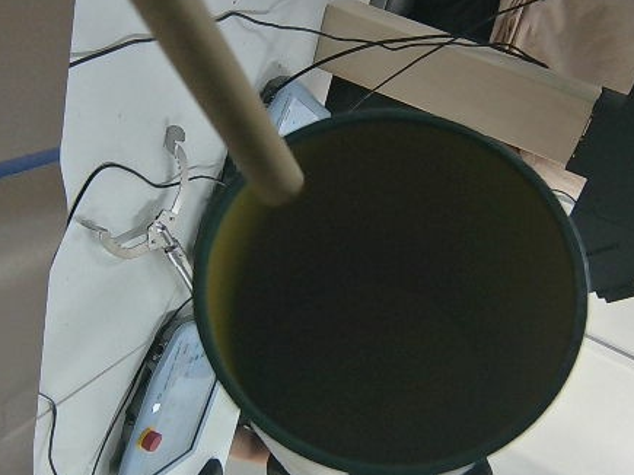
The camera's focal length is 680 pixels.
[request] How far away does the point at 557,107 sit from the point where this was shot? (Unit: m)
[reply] About 0.879 meters.
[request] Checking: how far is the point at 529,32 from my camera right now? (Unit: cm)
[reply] Maybe 134.8 centimeters.
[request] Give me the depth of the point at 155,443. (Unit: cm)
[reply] It's roughly 95.8 centimeters from the lens.
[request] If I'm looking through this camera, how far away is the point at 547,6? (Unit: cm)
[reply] Depth: 133.1 centimeters.
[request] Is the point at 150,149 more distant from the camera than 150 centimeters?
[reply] No
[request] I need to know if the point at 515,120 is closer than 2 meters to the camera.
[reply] Yes
